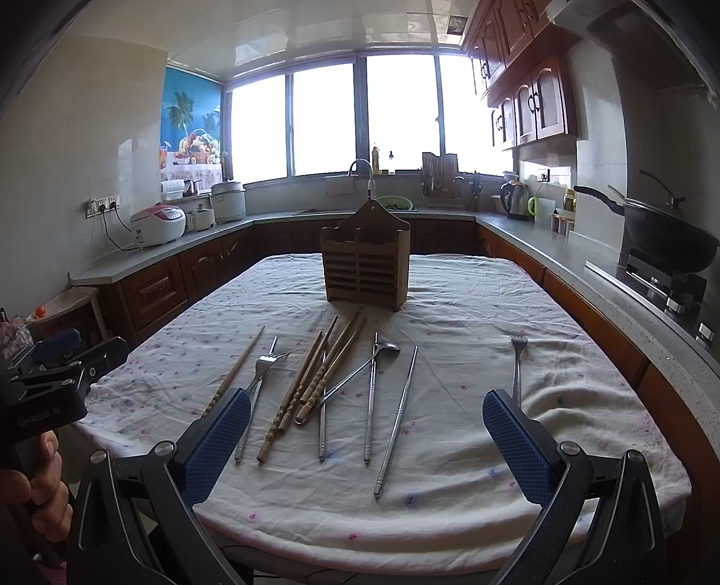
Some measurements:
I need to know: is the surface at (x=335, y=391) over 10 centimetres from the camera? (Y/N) Y
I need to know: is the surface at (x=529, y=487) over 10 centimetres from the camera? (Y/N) N
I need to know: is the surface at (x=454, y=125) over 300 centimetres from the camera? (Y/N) N
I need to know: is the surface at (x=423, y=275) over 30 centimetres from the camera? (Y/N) Y
